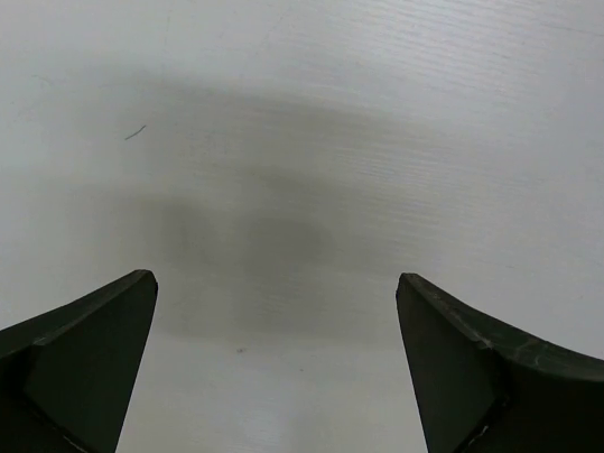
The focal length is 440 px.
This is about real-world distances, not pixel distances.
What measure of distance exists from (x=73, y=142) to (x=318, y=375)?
187 millimetres

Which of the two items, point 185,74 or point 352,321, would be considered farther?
point 352,321

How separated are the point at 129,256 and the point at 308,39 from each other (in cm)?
14.5

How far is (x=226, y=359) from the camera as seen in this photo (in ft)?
0.86

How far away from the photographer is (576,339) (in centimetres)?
24.6

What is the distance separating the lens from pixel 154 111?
205 millimetres

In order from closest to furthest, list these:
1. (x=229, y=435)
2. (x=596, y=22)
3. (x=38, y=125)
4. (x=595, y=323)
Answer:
(x=596, y=22) → (x=38, y=125) → (x=595, y=323) → (x=229, y=435)

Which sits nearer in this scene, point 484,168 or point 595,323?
point 484,168

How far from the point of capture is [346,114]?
0.660 ft

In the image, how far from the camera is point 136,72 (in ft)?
0.65

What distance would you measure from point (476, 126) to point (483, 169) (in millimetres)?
21

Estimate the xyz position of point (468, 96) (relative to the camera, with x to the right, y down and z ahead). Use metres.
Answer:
(0.073, -0.057, 0.196)

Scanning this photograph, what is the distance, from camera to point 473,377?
89 mm

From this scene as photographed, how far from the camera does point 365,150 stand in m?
0.21

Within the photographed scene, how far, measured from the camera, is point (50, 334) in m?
0.09

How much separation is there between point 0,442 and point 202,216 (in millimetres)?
160

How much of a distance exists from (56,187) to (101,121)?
4.6 cm

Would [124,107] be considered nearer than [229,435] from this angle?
Yes

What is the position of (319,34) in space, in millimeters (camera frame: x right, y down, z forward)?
(8, -82, 188)

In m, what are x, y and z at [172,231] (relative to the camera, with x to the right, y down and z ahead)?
(-0.068, 0.003, 0.230)

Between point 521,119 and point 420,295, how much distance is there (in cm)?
12.0

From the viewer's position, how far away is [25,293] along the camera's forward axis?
251 millimetres

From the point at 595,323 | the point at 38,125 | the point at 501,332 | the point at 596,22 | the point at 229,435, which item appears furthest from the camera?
the point at 229,435
